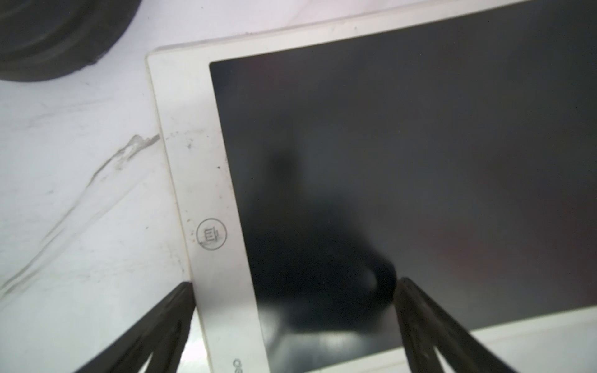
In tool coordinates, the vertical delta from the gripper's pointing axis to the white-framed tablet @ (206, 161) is 52 millimetres up.
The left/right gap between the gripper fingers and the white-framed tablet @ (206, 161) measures 39 millimetres to the left.
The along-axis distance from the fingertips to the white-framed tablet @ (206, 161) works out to 25 millimetres.
